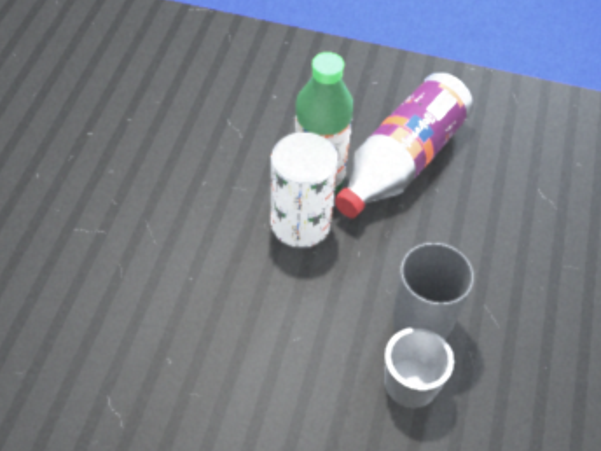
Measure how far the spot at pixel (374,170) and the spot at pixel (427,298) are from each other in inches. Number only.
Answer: 6
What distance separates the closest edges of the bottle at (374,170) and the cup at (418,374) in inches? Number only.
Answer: 6
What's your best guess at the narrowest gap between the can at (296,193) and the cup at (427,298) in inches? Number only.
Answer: 4
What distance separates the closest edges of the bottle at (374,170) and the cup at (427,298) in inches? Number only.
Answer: 4
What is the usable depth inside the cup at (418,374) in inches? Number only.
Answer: 2
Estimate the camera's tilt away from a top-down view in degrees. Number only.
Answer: 35
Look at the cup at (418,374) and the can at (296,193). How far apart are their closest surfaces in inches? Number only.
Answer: 6
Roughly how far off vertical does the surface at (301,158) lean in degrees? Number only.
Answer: 90
